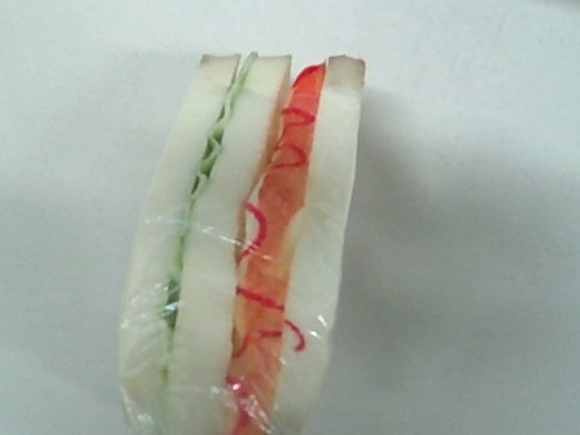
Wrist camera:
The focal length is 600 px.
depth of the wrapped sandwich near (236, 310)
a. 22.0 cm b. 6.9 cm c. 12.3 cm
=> c
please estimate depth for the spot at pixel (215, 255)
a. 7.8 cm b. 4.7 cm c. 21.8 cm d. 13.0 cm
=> d
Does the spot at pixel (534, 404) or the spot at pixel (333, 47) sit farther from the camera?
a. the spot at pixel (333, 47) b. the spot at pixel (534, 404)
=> b
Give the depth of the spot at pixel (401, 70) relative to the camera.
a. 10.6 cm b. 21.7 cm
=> b
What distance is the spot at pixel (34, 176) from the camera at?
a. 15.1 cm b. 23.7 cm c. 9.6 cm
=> b
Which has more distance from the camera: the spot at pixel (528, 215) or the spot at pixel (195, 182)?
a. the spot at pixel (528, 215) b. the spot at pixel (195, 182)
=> a
